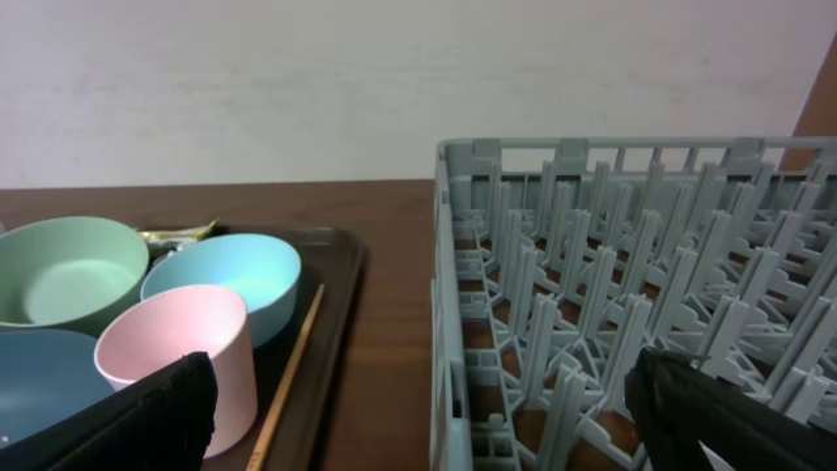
**If the image were flipped top to bottom before planning, on which side, left or right, would the pale pink cup seen at [190, 319] appear?**
left

**If this photo were flipped vertically, would the pale pink cup seen at [190, 319] appear on the left or right side of the gripper?**
left

